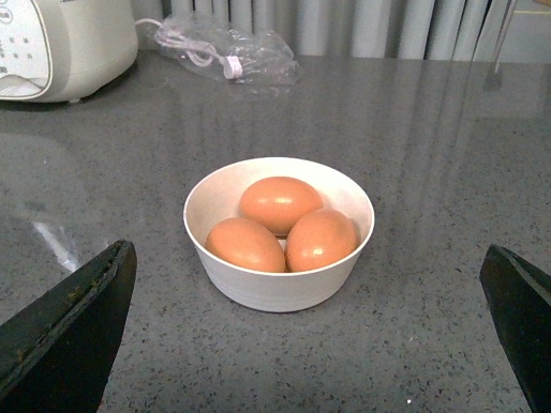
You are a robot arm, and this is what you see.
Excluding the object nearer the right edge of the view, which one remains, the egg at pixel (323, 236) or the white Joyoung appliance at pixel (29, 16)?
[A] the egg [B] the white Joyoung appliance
B
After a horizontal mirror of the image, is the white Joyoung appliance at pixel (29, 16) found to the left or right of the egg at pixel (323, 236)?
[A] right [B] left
A
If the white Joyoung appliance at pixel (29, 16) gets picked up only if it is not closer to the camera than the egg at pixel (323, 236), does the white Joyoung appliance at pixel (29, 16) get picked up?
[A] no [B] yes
B
